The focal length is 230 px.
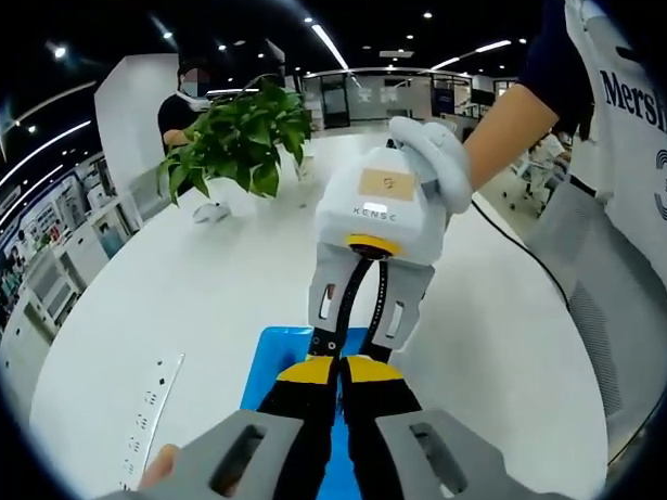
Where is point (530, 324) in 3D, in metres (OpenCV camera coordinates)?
(0.266, 0.099, 0.213)

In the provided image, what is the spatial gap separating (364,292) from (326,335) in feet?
0.54

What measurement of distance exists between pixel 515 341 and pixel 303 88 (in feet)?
23.44

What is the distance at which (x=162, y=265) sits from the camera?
44.0 cm

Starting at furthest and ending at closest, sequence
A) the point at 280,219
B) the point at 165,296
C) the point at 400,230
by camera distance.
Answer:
the point at 280,219 > the point at 165,296 > the point at 400,230

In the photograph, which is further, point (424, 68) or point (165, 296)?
point (424, 68)

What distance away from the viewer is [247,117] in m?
0.38

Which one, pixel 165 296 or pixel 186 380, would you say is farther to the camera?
pixel 165 296

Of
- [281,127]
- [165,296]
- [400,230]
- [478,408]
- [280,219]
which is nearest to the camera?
[400,230]

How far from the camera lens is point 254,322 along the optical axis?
0.29m

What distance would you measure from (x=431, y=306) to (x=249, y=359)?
239mm

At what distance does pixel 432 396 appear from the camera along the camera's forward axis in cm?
18.2

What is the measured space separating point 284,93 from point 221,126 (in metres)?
0.17

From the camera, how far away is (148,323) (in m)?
0.29

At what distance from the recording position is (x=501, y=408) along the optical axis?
14.6 centimetres

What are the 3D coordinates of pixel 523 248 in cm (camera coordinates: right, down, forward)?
(36.7, -0.5, 33.5)

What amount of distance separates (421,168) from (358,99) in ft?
22.29

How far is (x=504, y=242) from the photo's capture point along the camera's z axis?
35.9 centimetres

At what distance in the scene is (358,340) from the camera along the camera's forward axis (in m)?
0.21

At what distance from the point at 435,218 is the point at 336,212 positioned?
0.164ft

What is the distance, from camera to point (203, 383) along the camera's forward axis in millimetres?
214

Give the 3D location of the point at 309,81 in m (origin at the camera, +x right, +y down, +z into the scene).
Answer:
(-0.703, -4.777, 5.257)

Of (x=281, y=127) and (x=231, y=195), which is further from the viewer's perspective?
(x=231, y=195)
